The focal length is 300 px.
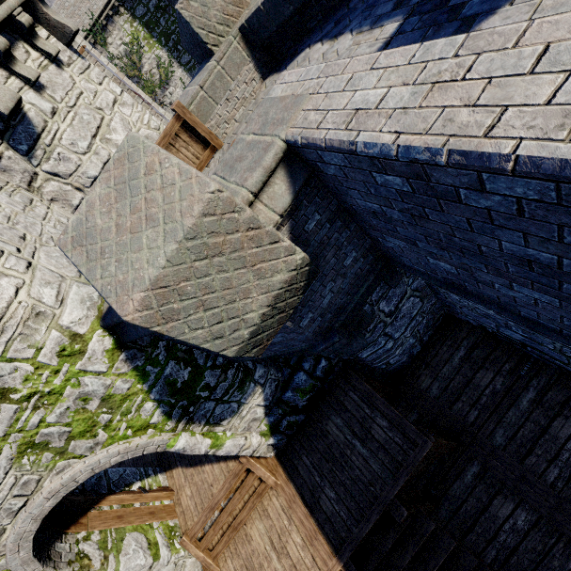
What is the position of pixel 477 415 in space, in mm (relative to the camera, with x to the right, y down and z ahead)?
(4363, 2952, 6756)

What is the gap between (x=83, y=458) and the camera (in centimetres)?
487

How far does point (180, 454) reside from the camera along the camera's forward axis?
8.68 metres

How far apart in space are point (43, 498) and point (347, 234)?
6.05 m

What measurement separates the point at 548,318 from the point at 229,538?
797 centimetres

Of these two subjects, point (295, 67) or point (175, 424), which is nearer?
point (175, 424)

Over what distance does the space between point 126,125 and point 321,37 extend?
547 centimetres

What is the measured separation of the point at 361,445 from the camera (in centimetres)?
613

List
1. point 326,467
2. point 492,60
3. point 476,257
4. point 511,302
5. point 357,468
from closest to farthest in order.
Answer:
point 492,60, point 476,257, point 511,302, point 357,468, point 326,467

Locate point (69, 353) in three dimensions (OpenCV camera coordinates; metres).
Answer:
(-2.90, 0.91, 4.08)

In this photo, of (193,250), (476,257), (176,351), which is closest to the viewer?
(193,250)

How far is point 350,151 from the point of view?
2416 millimetres

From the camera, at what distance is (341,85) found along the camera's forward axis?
109 inches

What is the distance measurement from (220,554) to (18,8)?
12755 mm

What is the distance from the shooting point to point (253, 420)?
6804 millimetres

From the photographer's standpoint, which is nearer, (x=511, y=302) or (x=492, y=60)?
(x=492, y=60)

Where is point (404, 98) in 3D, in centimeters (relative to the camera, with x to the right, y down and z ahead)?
(86, -134, 216)

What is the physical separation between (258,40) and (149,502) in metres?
11.2

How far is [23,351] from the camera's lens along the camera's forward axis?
12.4 ft

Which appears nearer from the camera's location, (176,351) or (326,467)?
(176,351)

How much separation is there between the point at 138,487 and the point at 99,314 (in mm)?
6109

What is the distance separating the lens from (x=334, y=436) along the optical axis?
6.58 m

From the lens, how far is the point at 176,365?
5119mm
